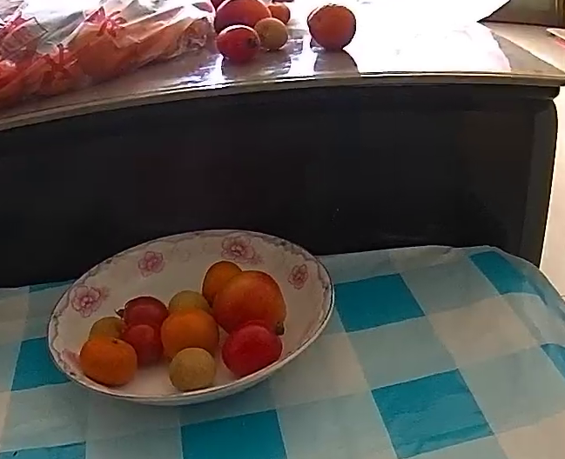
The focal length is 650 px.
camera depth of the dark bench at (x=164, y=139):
0.447 metres.
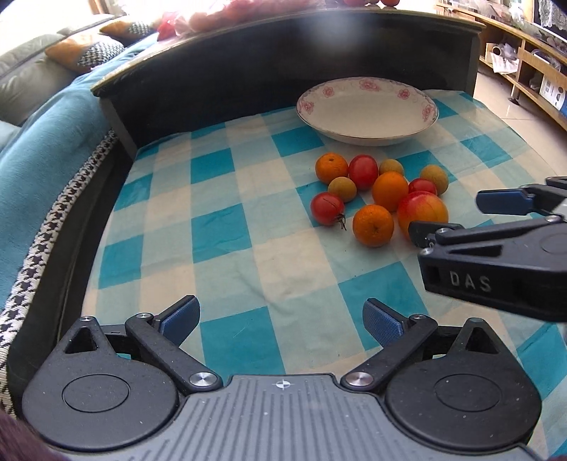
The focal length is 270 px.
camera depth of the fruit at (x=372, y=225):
0.194 metres.
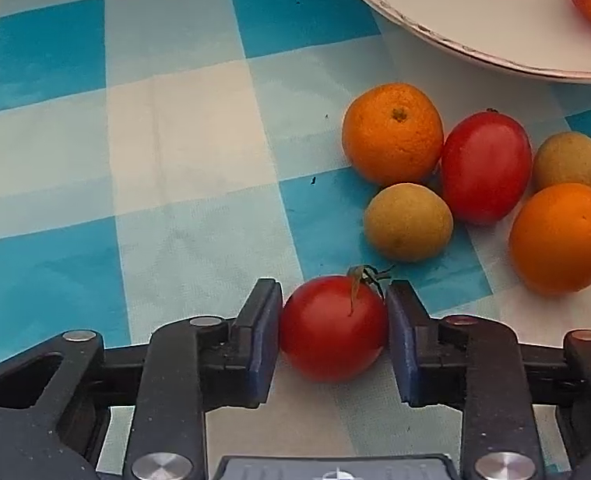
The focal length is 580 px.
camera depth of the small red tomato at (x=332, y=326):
0.142 metres.
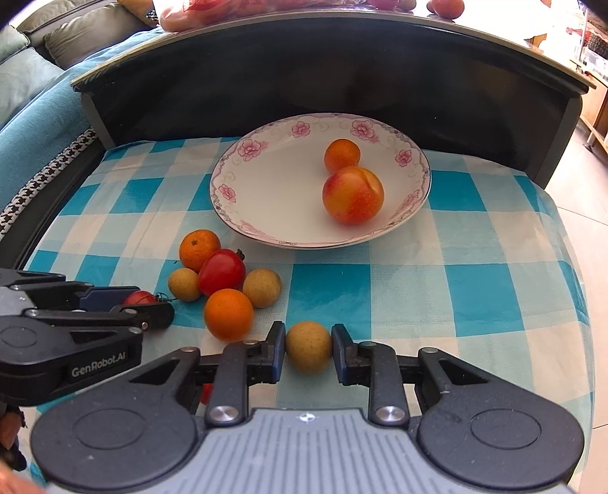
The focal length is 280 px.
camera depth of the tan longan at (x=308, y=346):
0.128 metres.
